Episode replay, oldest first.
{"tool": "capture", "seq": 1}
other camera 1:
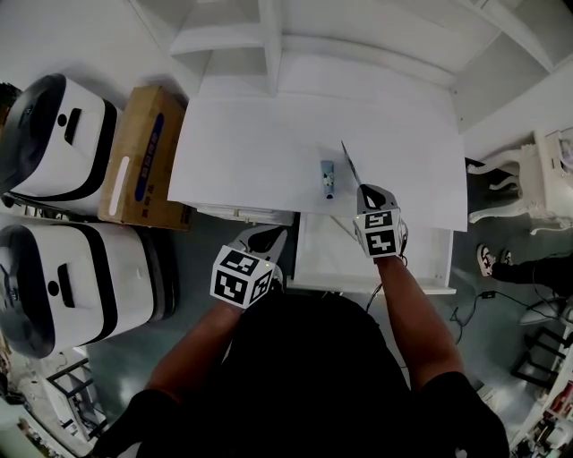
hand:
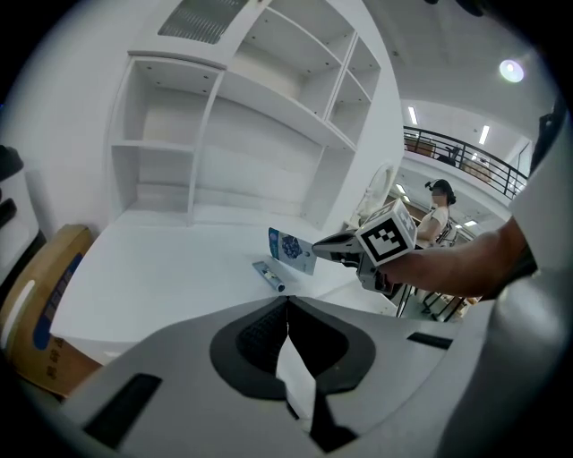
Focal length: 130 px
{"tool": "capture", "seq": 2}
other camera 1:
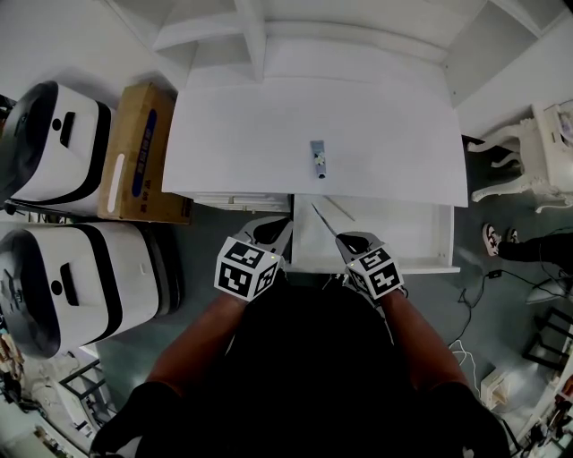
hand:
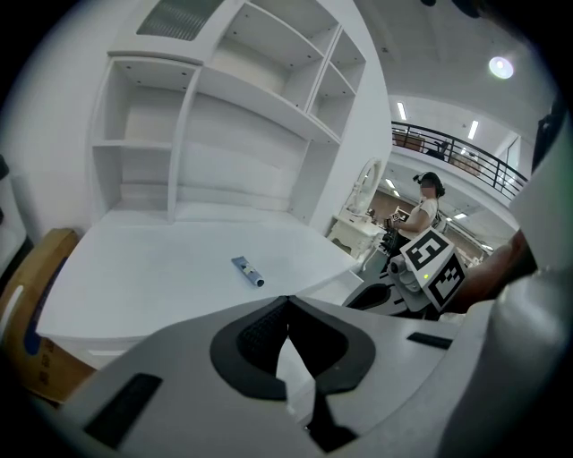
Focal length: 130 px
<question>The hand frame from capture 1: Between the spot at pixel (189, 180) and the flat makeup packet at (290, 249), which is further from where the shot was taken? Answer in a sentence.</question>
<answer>That's the spot at pixel (189, 180).</answer>
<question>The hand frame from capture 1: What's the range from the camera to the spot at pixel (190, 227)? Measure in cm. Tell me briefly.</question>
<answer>About 40.4 centimeters.</answer>
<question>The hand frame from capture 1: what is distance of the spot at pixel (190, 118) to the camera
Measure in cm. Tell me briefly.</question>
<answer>Approximately 39.1 centimeters.</answer>
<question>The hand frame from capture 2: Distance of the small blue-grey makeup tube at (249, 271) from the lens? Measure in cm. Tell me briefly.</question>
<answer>31.1 centimeters from the camera.</answer>
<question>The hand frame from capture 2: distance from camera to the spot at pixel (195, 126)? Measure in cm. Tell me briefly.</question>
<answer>Depth: 43.4 centimeters.</answer>
